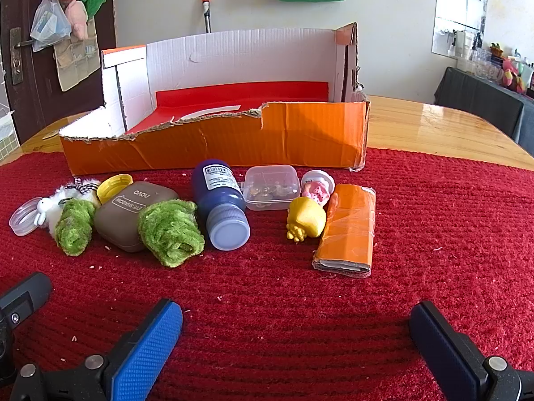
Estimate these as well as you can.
- Considering only the yellow lid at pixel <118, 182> and the green yarn ball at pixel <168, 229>, is the yellow lid in the foreground or the background?
= the background
- Sweeping a sheet leftward across the whole view, which ends up covered first: the orange packet at pixel <345, 249> or the green yarn ball?
= the orange packet
- For the shortest reach from an image edge to the yellow lid, should the arm enter from the right or left edge?
= left
- If air were blown at the yellow lid from the outside inward toward the photo's middle, which way would the yellow lid be pushed, left or right?
= right
- If the green yarn ball were slid straight toward the orange packet at pixel <345, 249>, would it move left or right across the image?
= right
